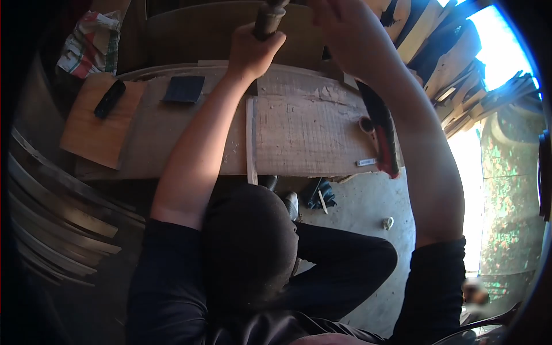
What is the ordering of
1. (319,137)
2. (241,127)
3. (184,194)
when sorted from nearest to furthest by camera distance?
(184,194)
(241,127)
(319,137)

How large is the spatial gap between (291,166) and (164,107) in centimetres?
35.6

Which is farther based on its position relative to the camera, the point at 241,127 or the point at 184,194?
the point at 241,127

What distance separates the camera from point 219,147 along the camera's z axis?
0.259 m

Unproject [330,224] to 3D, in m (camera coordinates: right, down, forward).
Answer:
(0.233, 0.231, 0.799)

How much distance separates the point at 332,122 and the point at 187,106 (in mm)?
397

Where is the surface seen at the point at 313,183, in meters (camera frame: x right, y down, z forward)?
(0.143, 0.037, 0.777)

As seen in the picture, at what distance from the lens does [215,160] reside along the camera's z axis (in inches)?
10.06

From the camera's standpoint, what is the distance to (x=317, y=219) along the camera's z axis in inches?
31.03

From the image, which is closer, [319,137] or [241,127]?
[241,127]

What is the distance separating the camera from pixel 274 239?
228 mm

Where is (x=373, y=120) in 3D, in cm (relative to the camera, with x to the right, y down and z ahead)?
(12.6, -7.4, 21.0)

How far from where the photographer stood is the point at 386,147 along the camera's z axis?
224 millimetres

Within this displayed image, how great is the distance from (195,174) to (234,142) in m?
0.186

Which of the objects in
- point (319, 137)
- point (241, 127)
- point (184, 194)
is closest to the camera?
point (184, 194)

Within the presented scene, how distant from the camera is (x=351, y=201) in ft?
2.803

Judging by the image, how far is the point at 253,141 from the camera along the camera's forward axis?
0.401 m

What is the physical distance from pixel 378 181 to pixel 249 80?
954 millimetres

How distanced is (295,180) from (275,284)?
567mm

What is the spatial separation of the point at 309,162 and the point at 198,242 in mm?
326

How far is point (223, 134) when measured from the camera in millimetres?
258

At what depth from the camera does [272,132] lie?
16.83 inches
